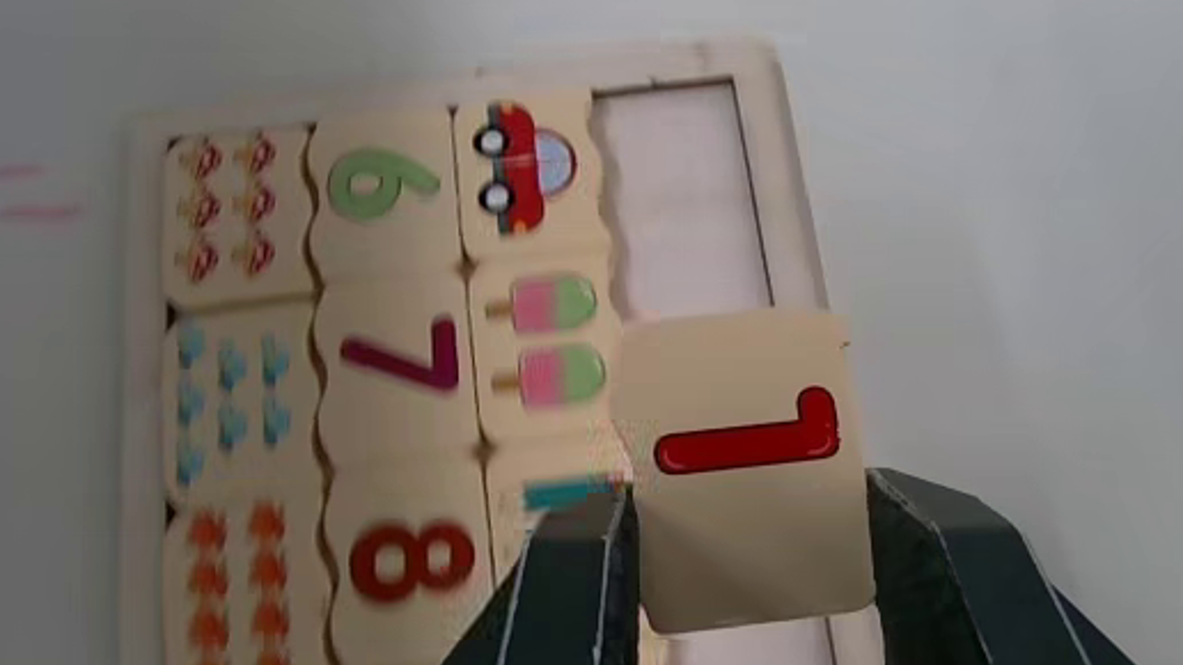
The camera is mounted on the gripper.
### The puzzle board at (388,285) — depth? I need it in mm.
165 mm.

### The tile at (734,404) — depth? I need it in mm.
98 mm.

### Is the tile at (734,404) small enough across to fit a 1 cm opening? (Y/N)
N.

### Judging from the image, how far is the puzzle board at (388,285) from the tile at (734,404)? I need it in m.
0.093 m.

